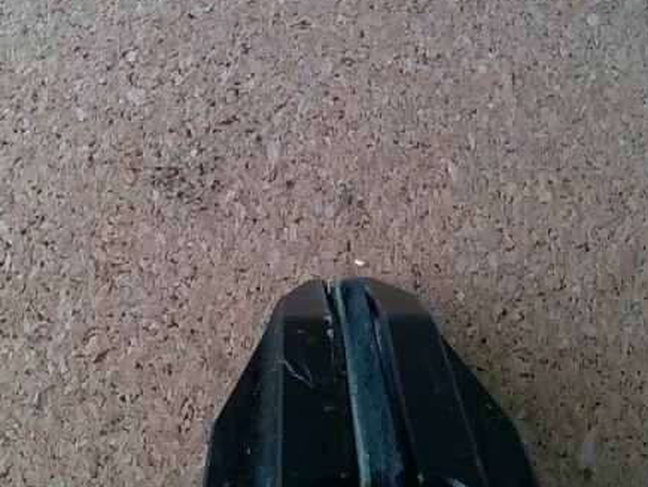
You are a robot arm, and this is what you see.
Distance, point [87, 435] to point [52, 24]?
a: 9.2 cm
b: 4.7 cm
a
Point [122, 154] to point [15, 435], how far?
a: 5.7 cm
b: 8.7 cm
a
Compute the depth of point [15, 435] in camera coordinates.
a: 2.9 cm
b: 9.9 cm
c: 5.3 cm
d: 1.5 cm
b
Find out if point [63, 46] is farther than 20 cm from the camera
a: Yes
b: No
b
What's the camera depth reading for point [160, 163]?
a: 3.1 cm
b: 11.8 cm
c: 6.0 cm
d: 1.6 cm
b
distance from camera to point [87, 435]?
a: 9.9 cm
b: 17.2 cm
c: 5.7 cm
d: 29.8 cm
a
